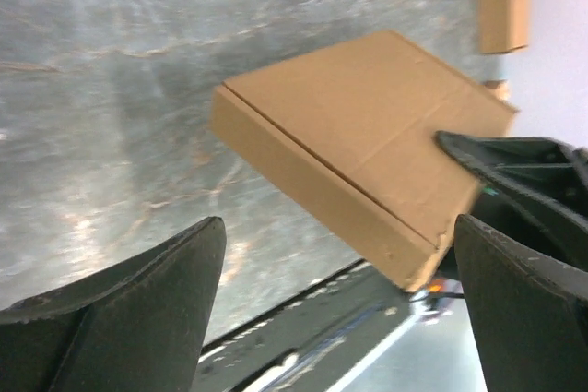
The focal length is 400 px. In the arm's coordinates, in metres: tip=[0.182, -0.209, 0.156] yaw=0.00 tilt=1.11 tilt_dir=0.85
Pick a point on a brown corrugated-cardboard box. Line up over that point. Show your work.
Brown corrugated-cardboard box: pixel (329, 117)
Where the gripper would land: (142, 185)
Offset right in the image: about 0.054 m
Offset up in the image: about 0.039 m
Image right, in the arm's axes = (cos(yaw), sin(yaw)) = (cos(0.00), sin(0.00)) = (1.000, 0.000)
Image up, in the arm's axes = (-sin(yaw), cos(yaw)) = (0.000, 1.000)
Move = offset right * image right + offset up * image up = 0.054 * (1.000, 0.000) + 0.039 * (0.000, 1.000) = (0.054, 0.039) m
New position = tip + move = (0.182, -0.209) + (0.054, 0.039) = (0.236, -0.170) m
Distance to move = sqrt(0.054^2 + 0.039^2) = 0.067 m
Already lined up (within 0.02 m)? 0.067 >= 0.02, so no
